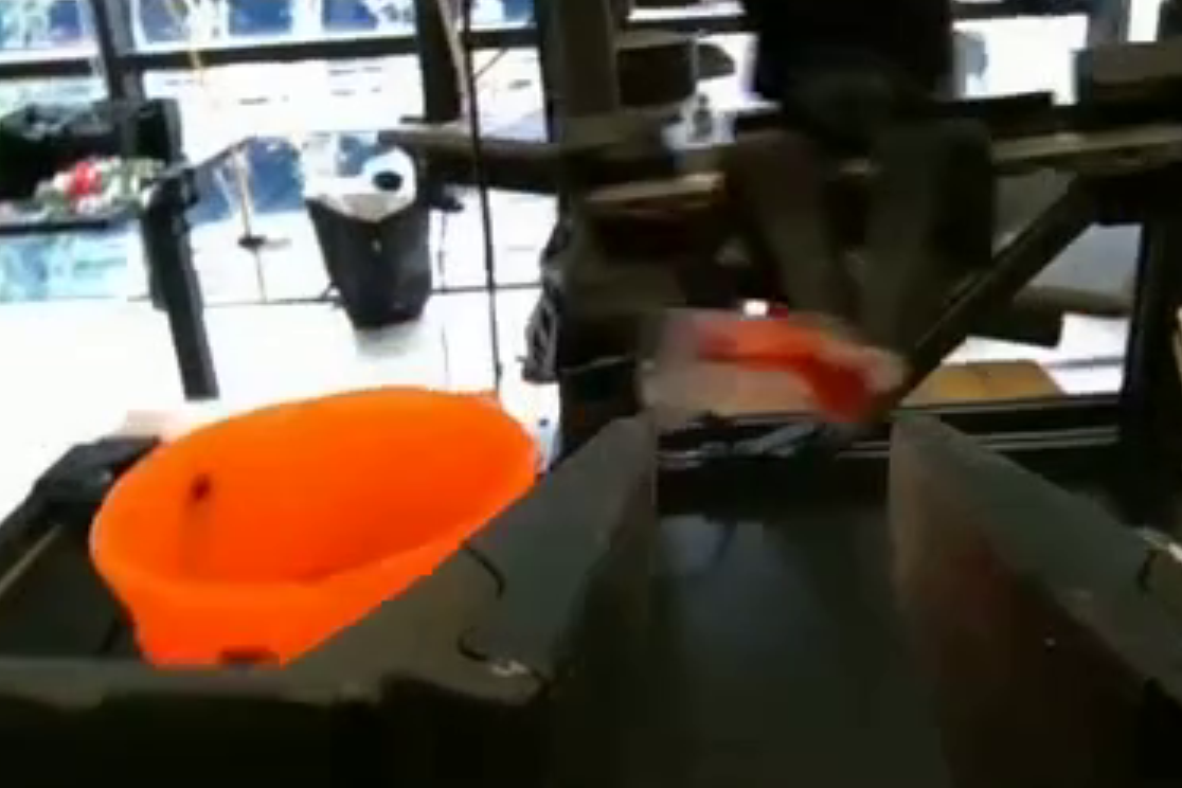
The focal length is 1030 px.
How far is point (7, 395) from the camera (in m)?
2.938
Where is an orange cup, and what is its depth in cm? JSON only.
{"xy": [306, 503], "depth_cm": 50.7}
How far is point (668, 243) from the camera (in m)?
0.343
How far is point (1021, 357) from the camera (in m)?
0.826
